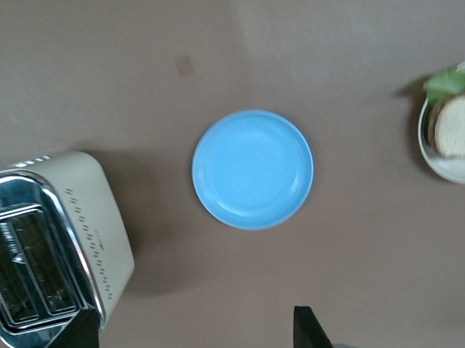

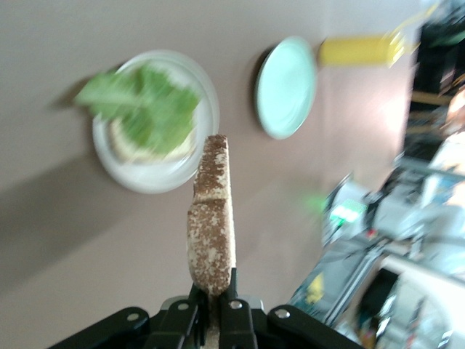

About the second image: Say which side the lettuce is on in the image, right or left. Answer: left
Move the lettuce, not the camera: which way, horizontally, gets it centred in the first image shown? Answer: left
